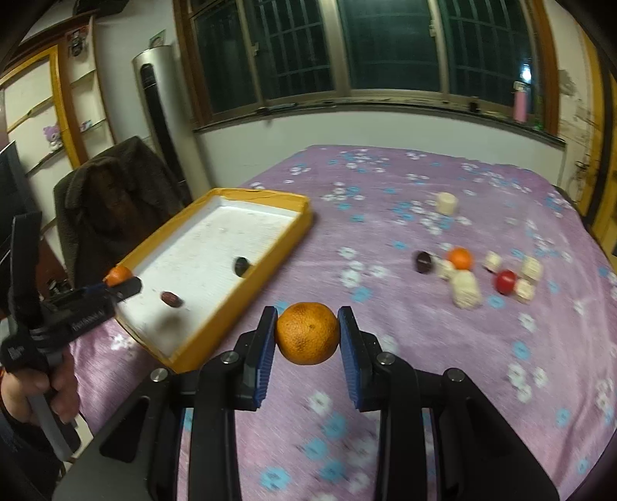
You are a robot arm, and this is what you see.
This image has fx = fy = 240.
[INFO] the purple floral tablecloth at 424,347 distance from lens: 190 mm
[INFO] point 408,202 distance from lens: 390 mm
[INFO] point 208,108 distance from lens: 1662 mm
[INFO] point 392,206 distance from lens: 388 mm
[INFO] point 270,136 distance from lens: 1497 mm
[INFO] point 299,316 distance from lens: 100 mm
